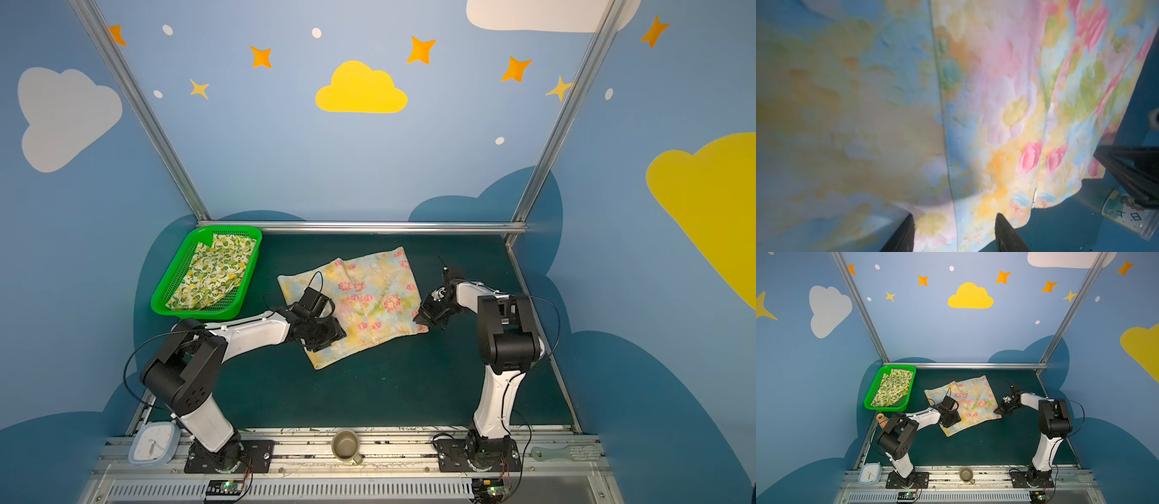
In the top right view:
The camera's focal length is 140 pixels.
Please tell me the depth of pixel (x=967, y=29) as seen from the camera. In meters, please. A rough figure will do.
0.07 m

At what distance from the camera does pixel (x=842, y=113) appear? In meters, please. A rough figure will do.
0.06 m

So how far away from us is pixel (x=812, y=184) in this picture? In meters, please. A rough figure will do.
0.06 m

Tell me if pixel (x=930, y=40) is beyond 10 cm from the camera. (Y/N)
N

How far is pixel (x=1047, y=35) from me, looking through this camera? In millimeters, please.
94 mm

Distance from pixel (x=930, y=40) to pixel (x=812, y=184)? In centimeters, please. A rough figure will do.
8 cm

